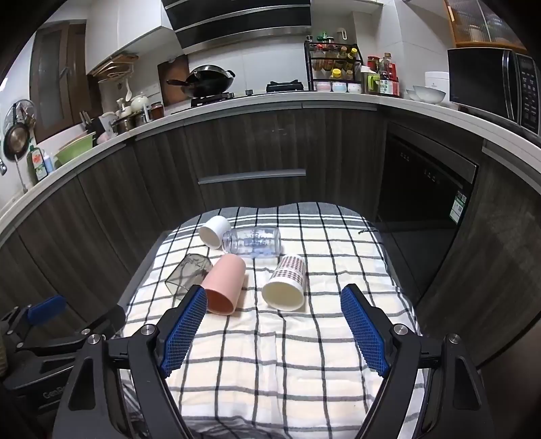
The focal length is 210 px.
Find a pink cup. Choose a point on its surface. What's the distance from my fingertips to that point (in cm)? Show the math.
Where the fingertips would meet: pixel (275, 289), depth ≈ 12.9 cm
Pink cup: pixel (224, 281), depth ≈ 33.9 cm
Forward = object depth - fingertip depth = 33.9 - 12.9 = 21.0 cm
Right of the fingertips ≈ -8.4 cm
Down from the fingertips ≈ 4.6 cm
Total distance = sqrt(forward^2 + right^2 + down^2) = sqrt(21.0^2 + (-8.4)^2 + 4.6^2) = 23.1 cm
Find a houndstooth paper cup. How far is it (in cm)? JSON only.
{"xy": [282, 291], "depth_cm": 33.1}
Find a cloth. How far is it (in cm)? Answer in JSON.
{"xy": [262, 371], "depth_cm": 26.2}
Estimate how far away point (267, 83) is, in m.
1.178
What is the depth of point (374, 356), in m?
0.068
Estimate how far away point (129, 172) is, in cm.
95.1
